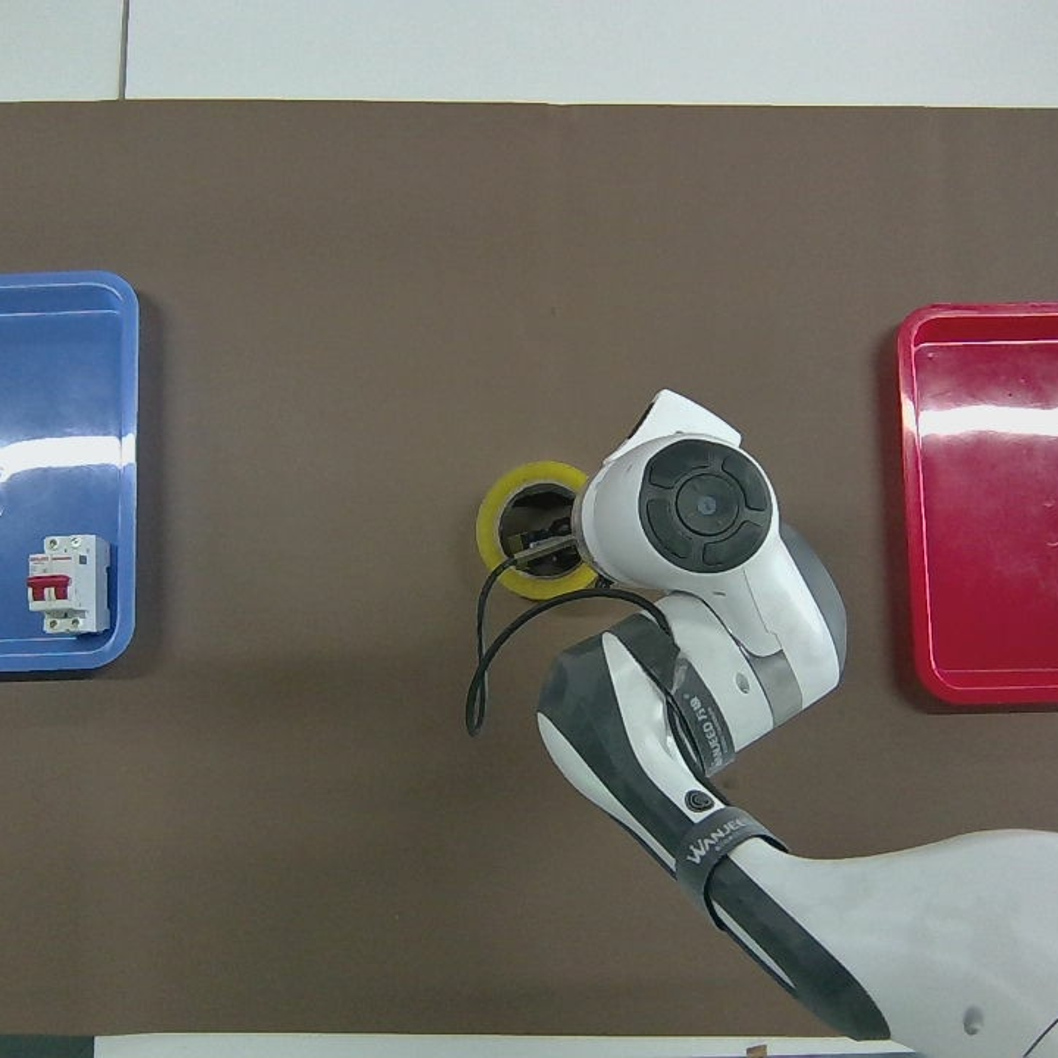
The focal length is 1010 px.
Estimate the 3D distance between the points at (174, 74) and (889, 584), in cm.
77.6
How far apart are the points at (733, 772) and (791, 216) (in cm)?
48.4
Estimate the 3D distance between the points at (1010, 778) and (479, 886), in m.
0.45
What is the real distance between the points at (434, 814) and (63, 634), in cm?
33.6
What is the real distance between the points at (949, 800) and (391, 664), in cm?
47.8
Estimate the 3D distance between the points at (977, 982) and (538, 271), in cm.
66.3
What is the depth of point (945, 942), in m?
0.39
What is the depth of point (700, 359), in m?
0.88
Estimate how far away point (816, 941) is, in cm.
42.0
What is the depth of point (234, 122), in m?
0.89
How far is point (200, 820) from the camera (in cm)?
83.4
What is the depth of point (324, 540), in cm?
85.4
